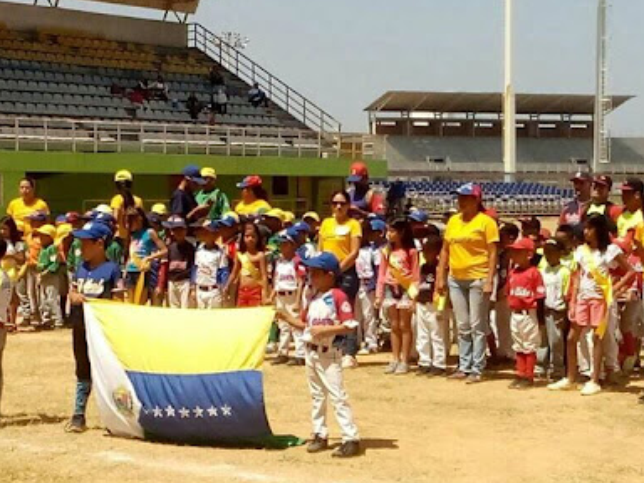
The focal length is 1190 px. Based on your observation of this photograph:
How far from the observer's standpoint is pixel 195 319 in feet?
29.7

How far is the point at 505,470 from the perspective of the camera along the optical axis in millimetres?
7940

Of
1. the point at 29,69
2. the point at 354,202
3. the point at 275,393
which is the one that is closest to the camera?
the point at 275,393

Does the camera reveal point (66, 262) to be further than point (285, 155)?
No

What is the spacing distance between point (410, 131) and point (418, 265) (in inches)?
2551

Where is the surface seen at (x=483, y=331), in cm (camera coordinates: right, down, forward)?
(160, 88, 1168)

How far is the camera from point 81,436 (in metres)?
9.14

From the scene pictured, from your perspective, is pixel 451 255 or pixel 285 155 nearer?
pixel 451 255

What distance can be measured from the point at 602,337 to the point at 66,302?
8512 millimetres

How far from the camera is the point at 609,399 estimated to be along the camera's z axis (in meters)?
10.4

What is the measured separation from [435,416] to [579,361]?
2355 millimetres

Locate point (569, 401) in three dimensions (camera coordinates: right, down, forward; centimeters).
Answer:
(218, 141, 1039)

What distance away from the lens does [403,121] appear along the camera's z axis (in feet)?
251

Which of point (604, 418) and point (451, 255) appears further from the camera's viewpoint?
point (451, 255)

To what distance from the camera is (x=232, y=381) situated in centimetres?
867

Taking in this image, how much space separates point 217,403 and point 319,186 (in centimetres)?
3202

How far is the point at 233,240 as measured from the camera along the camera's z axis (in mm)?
13164

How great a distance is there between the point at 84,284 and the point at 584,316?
4.42m

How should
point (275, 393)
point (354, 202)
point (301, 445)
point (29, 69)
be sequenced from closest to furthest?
point (301, 445), point (275, 393), point (354, 202), point (29, 69)

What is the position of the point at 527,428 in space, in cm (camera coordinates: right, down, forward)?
(162, 147, 929)

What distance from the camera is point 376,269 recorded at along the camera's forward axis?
13.0 metres

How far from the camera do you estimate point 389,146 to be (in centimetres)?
7476

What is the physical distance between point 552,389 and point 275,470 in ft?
12.7
